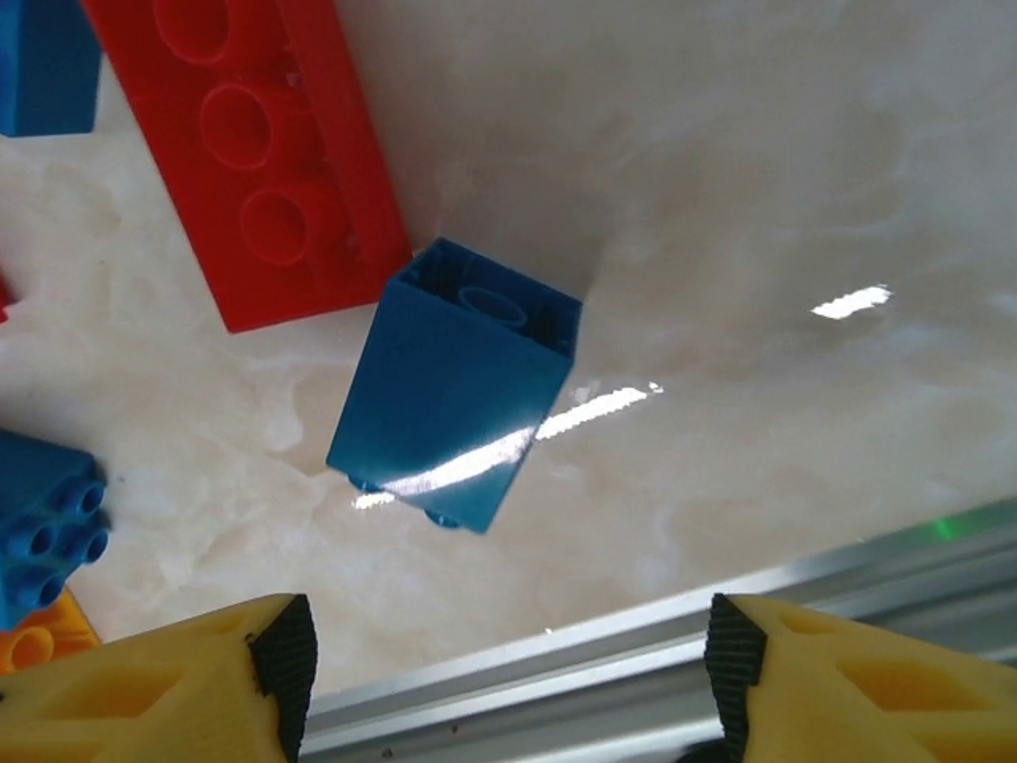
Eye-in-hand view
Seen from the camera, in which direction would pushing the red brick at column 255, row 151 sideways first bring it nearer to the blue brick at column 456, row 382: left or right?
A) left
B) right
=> B
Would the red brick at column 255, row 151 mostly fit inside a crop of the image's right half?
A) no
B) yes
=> A
